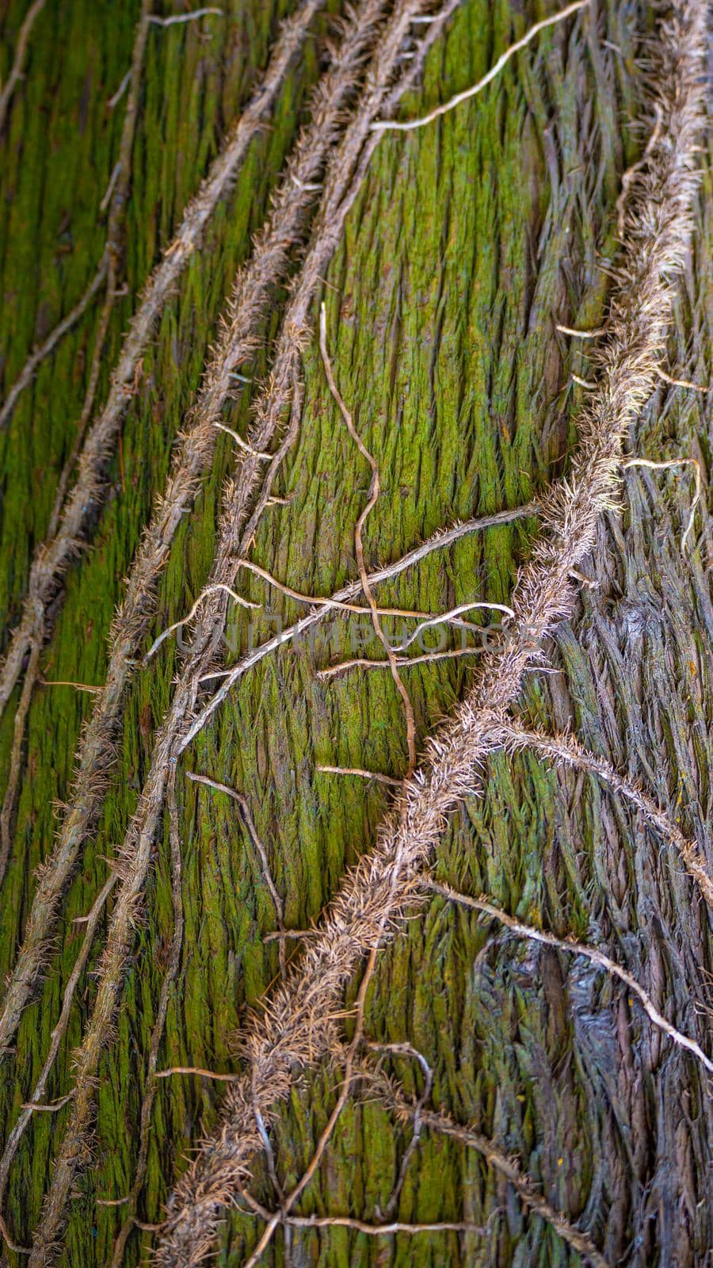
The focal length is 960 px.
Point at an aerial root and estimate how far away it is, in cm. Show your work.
Position in the image: (358, 542)
Edges: (324, 306), (411, 770)
Apparent size = sqrt((411 - 324)^2 + (770 - 306)^2) = 472 px
Real size ≈ 18.0 cm
Depth = focal length * real size / apparent size = 960 * 18.0 / 472 = 36.6 cm
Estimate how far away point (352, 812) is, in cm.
34.8
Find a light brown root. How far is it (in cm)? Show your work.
Position in the image: (493, 684)
Edges: (183, 1261), (698, 0)
Apparent size = sqrt((698 - 183)^2 + (1261 - 0)^2) = 1362 px
Real size ≈ 48.7 cm
Depth = focal length * real size / apparent size = 960 * 48.7 / 1362 = 34.3 cm
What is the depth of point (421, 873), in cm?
33.7
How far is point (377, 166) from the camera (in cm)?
39.0
